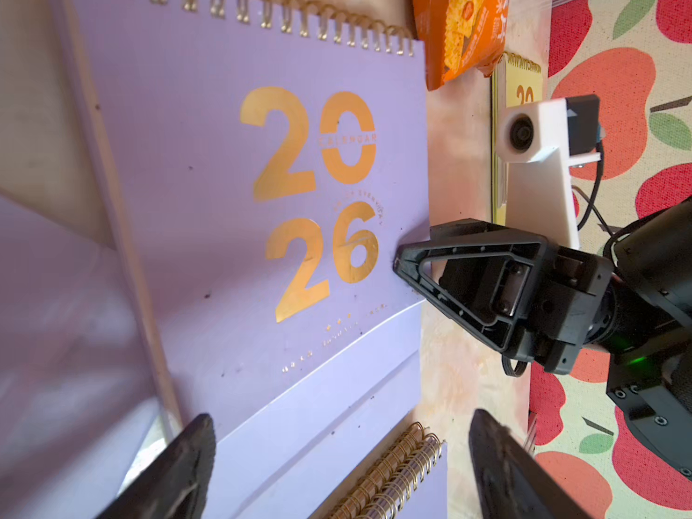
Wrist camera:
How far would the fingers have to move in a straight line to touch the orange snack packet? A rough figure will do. 20 cm
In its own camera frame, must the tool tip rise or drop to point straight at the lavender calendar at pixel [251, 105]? up
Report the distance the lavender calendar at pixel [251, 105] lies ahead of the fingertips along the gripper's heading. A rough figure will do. 6 cm
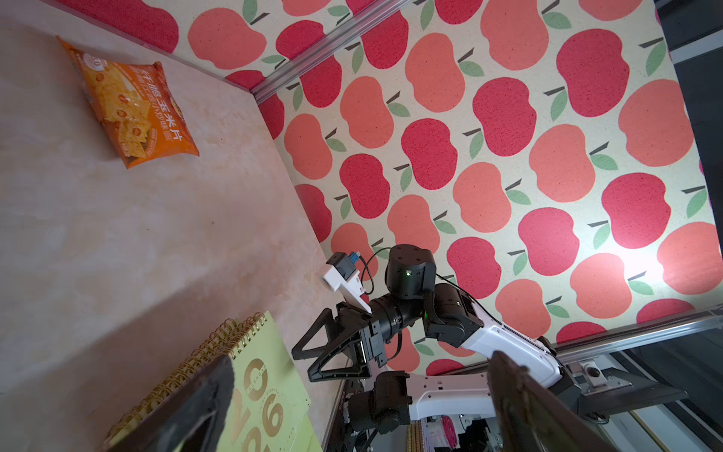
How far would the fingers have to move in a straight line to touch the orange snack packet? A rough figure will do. 39 cm
